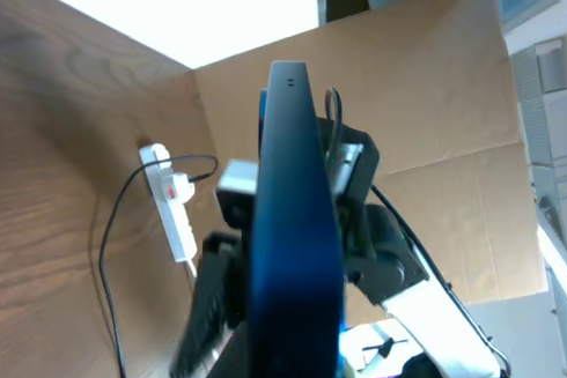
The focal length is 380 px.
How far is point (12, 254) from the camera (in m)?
0.34
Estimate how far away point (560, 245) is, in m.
2.90
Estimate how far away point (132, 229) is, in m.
0.55
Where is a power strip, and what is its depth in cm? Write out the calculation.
Position in the image: (172, 208)
Endpoints: (157, 144), (195, 254)
Apparent size = sqrt((195 - 157)^2 + (254 - 144)^2) = 116 px
True size ≈ 20.3 cm
Distance = focal length * true size / apparent size = 380 * 20.3 / 116 = 66.5 cm
